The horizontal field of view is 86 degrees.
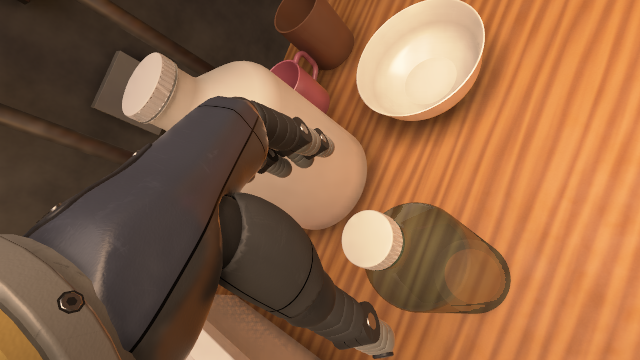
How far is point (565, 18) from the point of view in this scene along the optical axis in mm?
463

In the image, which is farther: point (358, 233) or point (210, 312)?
point (210, 312)

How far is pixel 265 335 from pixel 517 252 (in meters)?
0.375

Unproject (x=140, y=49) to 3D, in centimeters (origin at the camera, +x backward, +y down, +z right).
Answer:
(-128.4, -48.7, -67.0)

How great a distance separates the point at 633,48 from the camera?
40.8 cm

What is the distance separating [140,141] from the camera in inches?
53.30

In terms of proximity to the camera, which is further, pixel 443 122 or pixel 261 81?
pixel 443 122

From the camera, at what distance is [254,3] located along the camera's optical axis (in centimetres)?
159.2

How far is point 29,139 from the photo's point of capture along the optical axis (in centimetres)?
110.4

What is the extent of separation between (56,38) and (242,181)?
53.44 inches

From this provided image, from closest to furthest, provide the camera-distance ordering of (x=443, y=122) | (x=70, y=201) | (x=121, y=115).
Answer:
(x=70, y=201), (x=443, y=122), (x=121, y=115)

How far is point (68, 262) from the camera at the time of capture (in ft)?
0.215

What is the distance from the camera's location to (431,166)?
1.678 feet

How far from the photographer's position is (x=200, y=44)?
56.96 inches

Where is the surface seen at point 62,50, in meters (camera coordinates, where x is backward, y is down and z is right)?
(-1.117, -0.420, -0.836)

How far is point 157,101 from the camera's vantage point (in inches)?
13.88

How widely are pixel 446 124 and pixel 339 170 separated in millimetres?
177

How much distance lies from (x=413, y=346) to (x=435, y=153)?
0.270 m

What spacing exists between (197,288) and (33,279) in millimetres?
31

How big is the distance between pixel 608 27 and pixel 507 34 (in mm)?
116

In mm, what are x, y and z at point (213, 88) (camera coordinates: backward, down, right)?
(-396, -105, -122)

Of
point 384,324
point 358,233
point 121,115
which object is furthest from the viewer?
point 121,115

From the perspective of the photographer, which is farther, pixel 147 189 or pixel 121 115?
pixel 121 115
